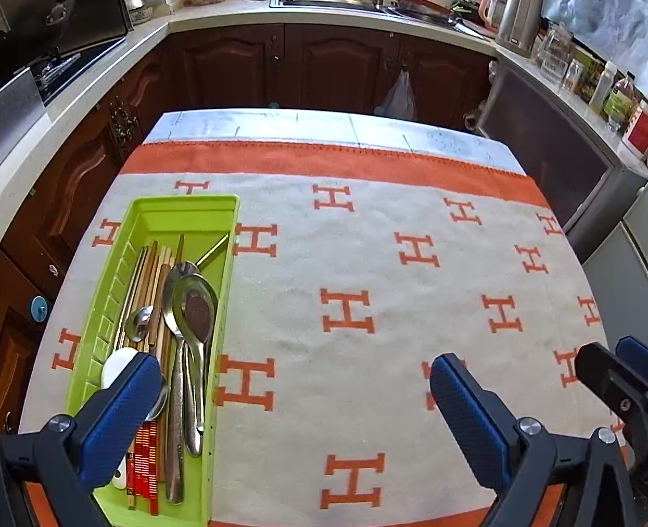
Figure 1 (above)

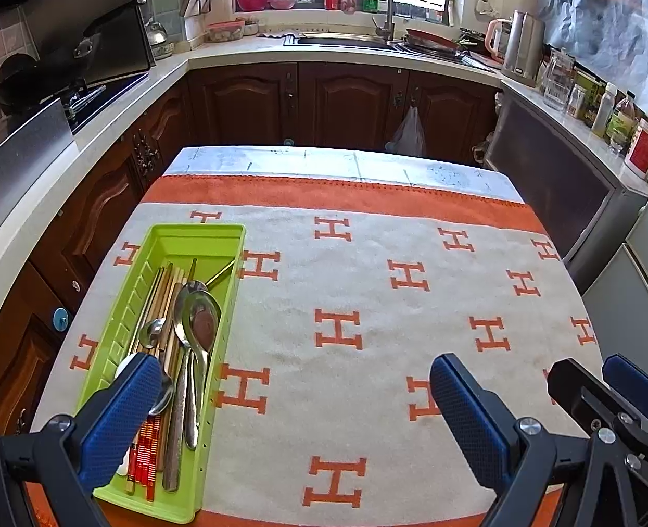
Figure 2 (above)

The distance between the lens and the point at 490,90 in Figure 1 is 92.1 centimetres.
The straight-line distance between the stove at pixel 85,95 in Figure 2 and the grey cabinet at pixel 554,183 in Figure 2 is 128.2 centimetres.
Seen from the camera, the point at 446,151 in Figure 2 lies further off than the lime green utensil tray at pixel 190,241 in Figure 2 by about 76.2 centimetres.
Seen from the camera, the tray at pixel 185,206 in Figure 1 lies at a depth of 30.0 centimetres.
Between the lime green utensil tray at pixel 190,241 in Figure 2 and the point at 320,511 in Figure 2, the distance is 31.6 centimetres.
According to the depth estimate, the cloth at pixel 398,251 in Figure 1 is 33.9 centimetres from the camera.
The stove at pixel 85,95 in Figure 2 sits 54.8 centimetres from the camera.
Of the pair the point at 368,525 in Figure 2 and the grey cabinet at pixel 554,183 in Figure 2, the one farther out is the grey cabinet at pixel 554,183 in Figure 2.
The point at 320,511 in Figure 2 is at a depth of 19.9 centimetres.
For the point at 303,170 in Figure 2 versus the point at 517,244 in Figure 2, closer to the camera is the point at 517,244 in Figure 2.
